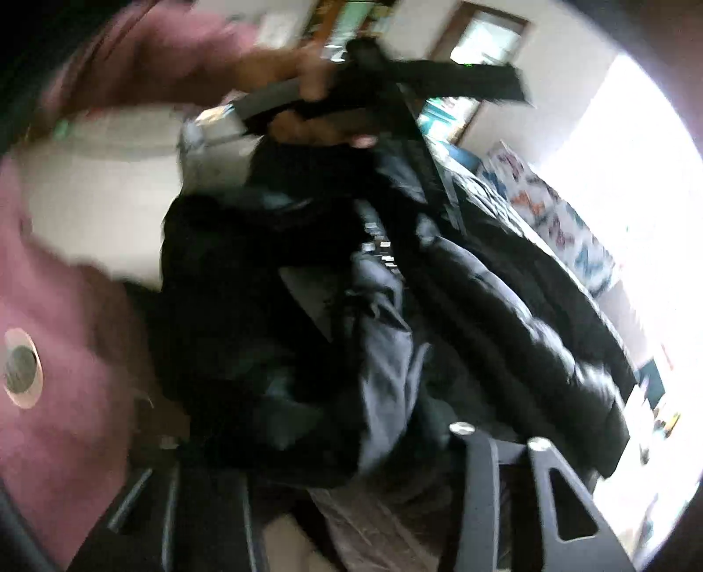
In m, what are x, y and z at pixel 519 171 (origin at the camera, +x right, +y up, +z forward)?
(0.932, 0.742, 1.189)

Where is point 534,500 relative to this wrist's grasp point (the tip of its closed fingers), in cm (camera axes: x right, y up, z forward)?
(4.4, -1.3, -8.7)

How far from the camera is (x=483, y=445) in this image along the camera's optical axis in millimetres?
66

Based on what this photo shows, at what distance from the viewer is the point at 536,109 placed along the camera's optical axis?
42.82 inches

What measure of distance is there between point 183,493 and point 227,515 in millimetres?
18

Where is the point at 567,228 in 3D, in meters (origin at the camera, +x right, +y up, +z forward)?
(1.148, 0.406, 1.084)

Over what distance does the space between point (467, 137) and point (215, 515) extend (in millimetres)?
2050

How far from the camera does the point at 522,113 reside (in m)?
1.17

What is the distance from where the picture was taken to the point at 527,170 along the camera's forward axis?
1164 mm

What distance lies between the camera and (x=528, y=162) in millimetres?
1289

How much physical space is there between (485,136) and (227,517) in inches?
79.41

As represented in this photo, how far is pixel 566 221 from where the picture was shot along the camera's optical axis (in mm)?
1082

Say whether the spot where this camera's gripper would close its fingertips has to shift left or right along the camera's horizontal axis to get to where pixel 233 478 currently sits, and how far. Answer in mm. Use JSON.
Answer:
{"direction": "left", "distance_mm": 32}

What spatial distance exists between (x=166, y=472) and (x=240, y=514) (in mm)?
29

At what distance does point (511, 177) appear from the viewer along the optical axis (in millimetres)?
1224

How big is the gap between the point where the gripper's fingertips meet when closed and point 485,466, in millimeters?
81

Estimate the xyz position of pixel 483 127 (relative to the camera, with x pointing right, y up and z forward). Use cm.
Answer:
(87.3, 118.2, 139.0)

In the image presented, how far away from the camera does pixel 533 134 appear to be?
1.18m

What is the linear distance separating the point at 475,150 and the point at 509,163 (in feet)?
1.27

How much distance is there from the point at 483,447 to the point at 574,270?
1535 mm

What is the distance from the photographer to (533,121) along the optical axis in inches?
44.95
